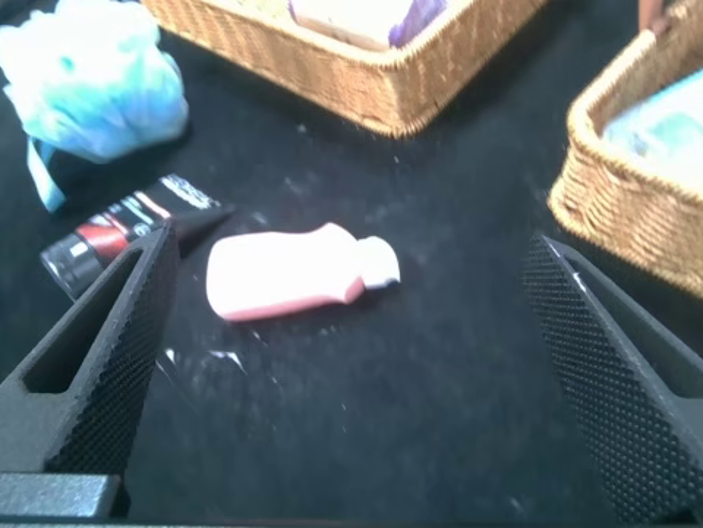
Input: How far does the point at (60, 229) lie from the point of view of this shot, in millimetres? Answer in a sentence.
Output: The point at (60, 229) has a depth from the camera of 381 millimetres.
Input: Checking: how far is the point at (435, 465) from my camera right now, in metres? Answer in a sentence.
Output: The distance from the camera to the point at (435, 465) is 0.240 metres.
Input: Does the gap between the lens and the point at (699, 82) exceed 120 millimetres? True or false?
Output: true
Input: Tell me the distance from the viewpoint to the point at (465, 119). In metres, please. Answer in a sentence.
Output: From the viewpoint of this photo, the point at (465, 119) is 0.350 metres away.
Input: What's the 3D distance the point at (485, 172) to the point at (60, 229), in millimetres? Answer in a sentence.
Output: The straight-line distance between the point at (485, 172) and the point at (60, 229) is 339 millimetres.
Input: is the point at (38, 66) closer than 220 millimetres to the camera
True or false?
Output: false
